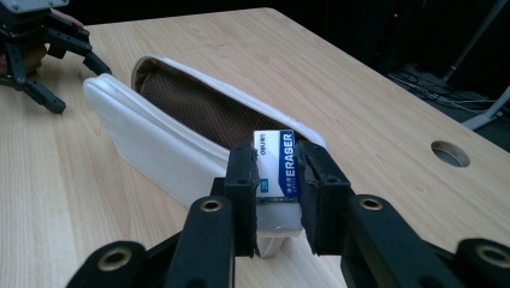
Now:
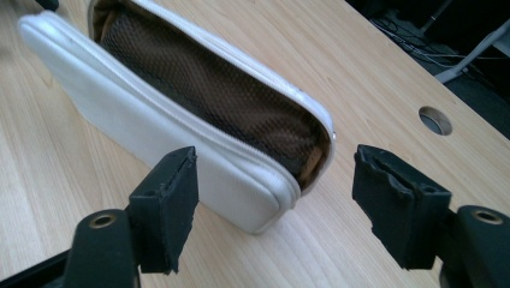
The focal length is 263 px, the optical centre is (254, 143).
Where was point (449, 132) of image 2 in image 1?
[466, 164]
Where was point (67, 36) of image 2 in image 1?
[115, 87]
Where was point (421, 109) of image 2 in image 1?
[434, 144]
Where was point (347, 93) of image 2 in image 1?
[355, 131]
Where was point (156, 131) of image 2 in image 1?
[175, 154]
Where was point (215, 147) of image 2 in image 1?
[219, 160]
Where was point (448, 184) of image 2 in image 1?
[469, 214]
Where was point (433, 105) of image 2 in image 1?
[446, 139]
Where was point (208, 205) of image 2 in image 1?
hidden
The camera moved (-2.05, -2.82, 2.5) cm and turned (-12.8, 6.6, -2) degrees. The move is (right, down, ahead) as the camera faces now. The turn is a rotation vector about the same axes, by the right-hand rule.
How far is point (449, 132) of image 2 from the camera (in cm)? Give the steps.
Match in image 1: (466, 164)
Lens distortion: small
With the camera's turn undone = (466, 164) rotated by (12.8, -6.6, 2) degrees = (421, 112)
Shift in x = 421 - 449 = -28 px
Pixels from centre = 421 - 254 = 167 px
Depth = (focal length * move right - pixels from centre * move ahead) / shift = (263 * (-2.05) - 167 * 2.5) / (-28) = (-539.15 - 417.5) / (-28) = -956.65 / (-28) = 34.2 cm
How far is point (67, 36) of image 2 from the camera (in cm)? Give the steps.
Match in image 1: (115, 87)
Lens distortion: small
With the camera's turn undone = (115, 87) rotated by (12.8, -6.6, 2) degrees = (63, 8)
Shift in y = 8 - 36 = -28 px
Pixels from centre = 8 - 143 = -135 px
Depth = (focal length * move down - pixels from centre * move ahead) / shift = (263 * (-2.82) - (-135) * 2.5) / (-28) = (-741.66 - (-337.5)) / (-28) = -404.16 / (-28) = 14.4 cm
